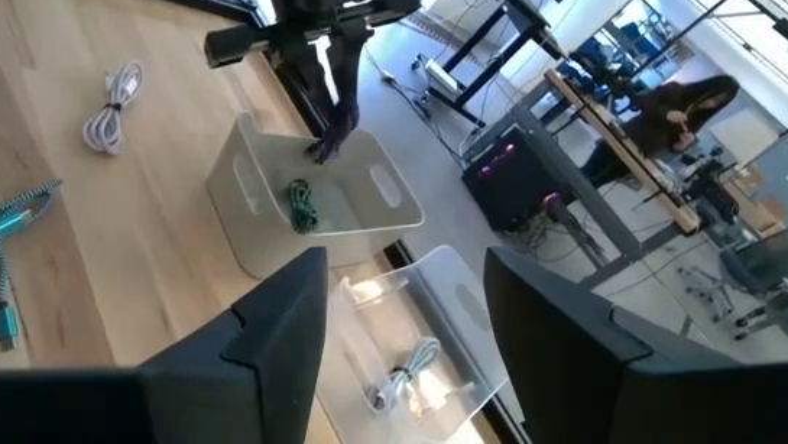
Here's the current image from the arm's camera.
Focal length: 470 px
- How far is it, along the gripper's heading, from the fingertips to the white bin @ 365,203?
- 41.4 centimeters
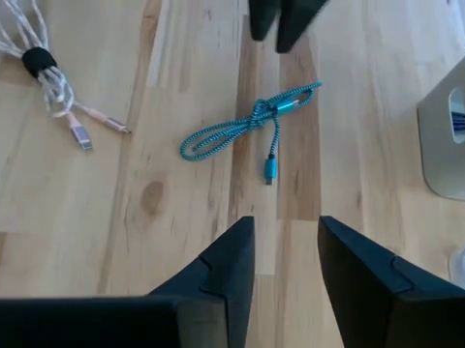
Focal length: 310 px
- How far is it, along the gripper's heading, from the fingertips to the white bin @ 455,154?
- 18.5 centimeters
